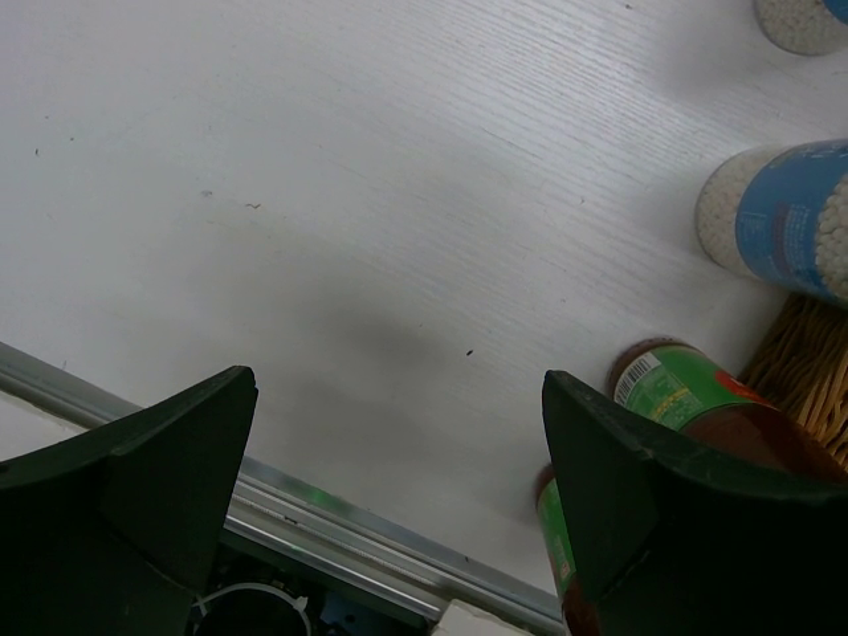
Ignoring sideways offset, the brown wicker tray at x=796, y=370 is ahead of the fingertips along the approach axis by fifty-one millimetres.
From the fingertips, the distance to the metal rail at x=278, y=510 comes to two hundred thirteen millimetres.
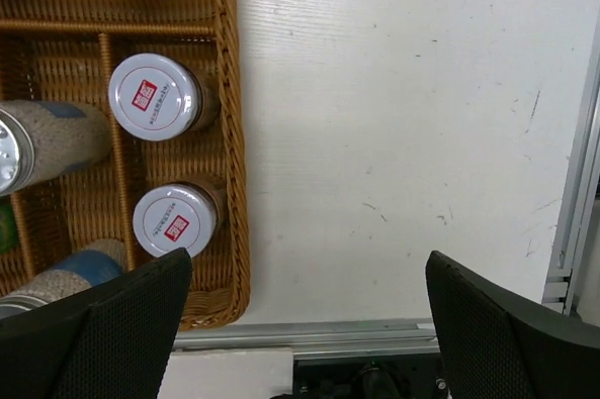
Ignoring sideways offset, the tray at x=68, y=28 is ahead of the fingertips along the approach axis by two hundred twenty millimetres.
